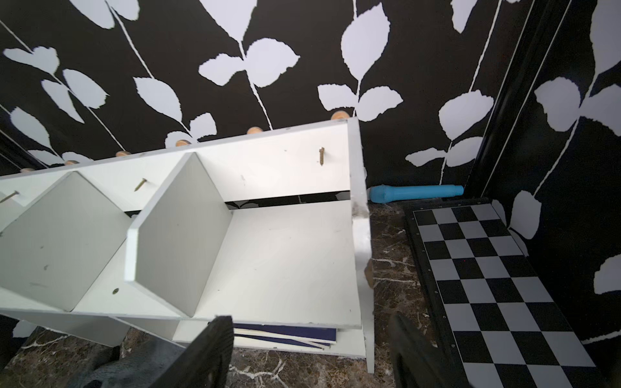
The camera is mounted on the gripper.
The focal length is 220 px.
Prompt: What forward distance along the gripper's axis separates the fingertips from the checkered board at (507,334) (millimeters)?
Response: 150mm

Prompt: Tell me the sideways distance I'd have to cover to line up with the checkered board at (507,334). [millimeters]
Response: right 299mm

Prompt: End effector frame, image vertical: up or down toward the checkered board at (507,334)?
Response: down

